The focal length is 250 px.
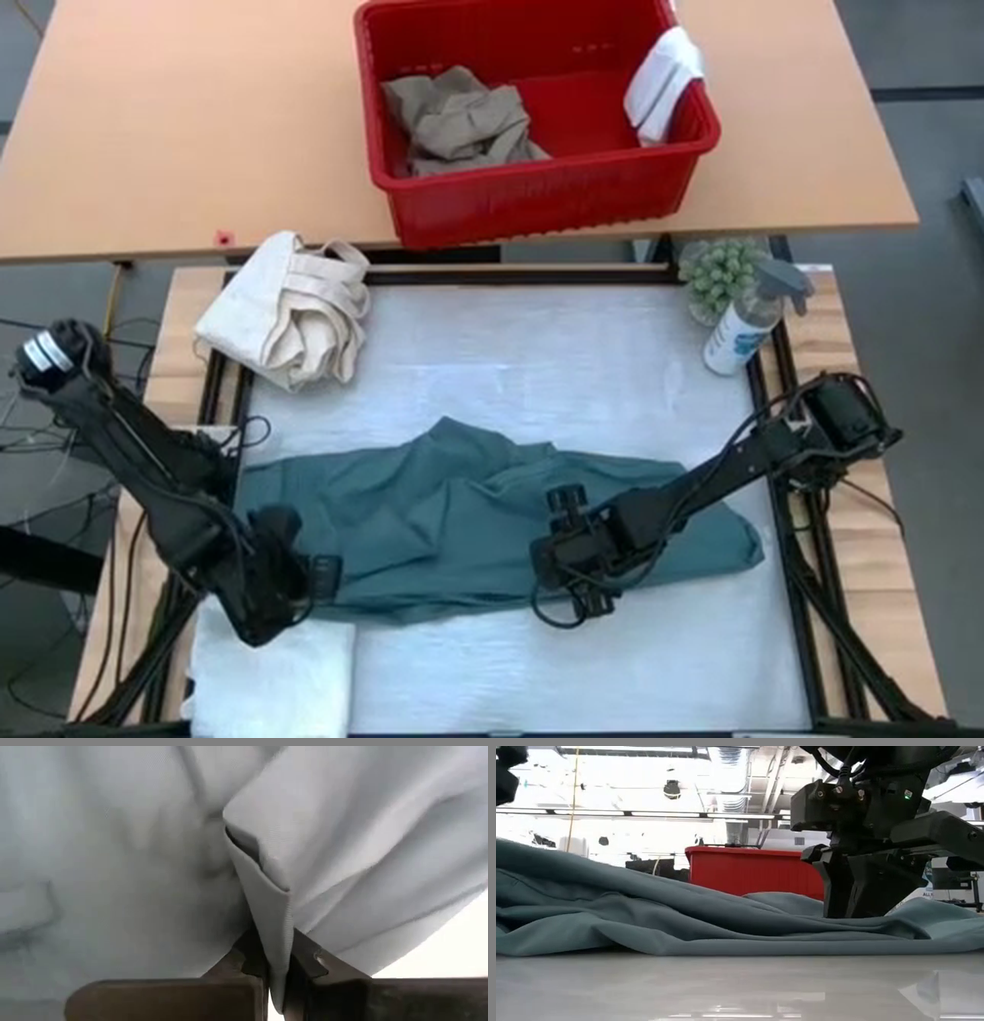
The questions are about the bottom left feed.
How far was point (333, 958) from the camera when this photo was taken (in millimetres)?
68

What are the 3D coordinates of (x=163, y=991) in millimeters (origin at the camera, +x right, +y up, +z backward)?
(-12, -15, -35)

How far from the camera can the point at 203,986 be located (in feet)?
0.12

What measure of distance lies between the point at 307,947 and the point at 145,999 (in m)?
0.05

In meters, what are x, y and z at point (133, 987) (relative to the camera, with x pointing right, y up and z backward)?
(-0.016, -0.014, -0.035)

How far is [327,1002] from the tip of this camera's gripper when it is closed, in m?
0.06

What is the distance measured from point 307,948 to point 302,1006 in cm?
1.7

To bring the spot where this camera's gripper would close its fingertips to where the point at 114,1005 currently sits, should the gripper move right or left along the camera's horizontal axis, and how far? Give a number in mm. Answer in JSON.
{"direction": "left", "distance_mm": 29}

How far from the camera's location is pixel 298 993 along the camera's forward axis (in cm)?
6.7

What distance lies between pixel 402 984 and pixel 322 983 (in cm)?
2.2

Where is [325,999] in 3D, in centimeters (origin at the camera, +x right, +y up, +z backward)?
(1.6, -2.3, -4.9)

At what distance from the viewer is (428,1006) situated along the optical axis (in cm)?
3.6

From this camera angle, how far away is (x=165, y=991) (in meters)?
0.04

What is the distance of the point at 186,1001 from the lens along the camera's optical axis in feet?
0.12

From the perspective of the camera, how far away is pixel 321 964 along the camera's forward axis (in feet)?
0.21

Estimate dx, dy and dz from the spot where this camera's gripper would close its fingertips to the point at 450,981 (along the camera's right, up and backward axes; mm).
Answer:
(19, 5, 75)

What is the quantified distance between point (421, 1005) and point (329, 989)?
1.5cm

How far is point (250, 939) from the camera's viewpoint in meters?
0.08

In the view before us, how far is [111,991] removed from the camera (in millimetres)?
35
